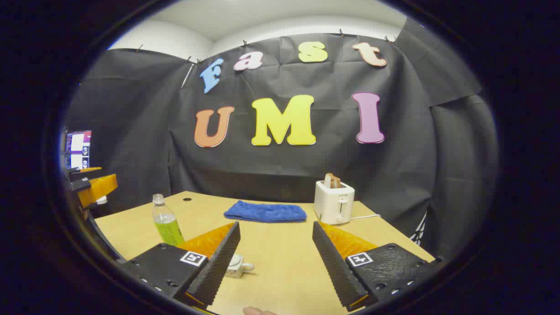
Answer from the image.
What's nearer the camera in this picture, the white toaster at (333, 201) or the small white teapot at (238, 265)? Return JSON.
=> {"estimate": "small white teapot"}
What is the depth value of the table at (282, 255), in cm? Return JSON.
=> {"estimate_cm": 32.3}
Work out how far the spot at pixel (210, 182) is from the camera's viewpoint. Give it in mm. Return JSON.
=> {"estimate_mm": 860}
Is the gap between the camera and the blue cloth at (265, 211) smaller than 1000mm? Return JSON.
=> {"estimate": true}
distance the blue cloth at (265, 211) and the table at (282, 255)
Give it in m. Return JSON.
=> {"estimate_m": 0.296}
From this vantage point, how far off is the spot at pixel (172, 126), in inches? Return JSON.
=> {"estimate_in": 36.4}
